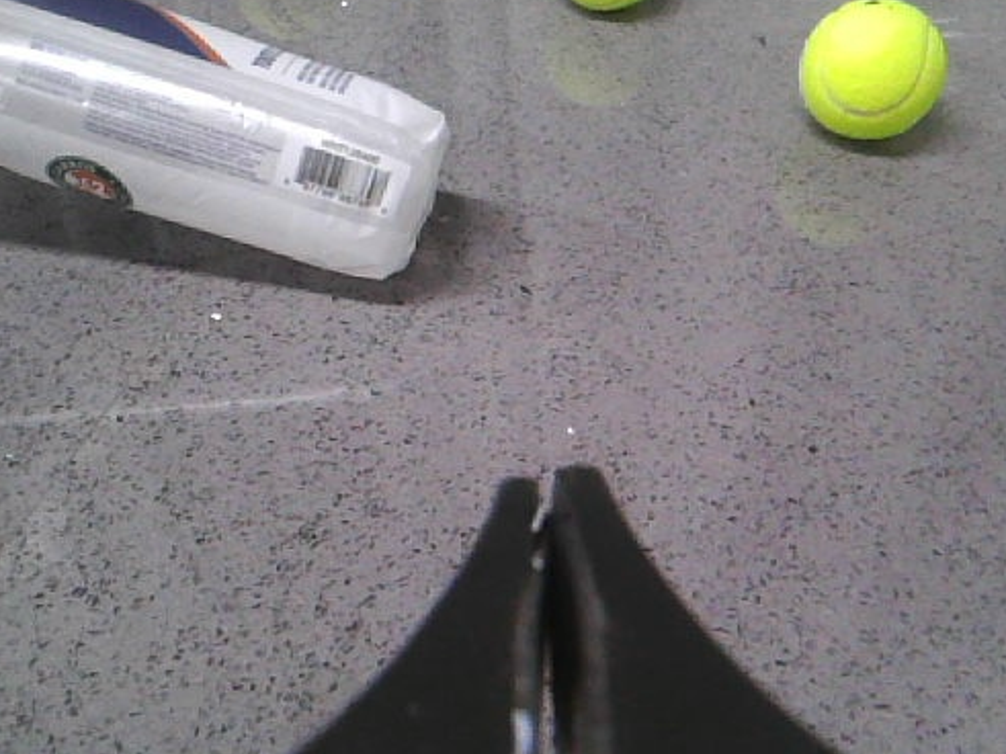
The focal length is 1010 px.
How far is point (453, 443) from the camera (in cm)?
33.7
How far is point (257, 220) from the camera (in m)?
0.38
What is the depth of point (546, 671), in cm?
8.9
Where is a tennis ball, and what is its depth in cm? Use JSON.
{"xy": [875, 56], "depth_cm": 46.5}
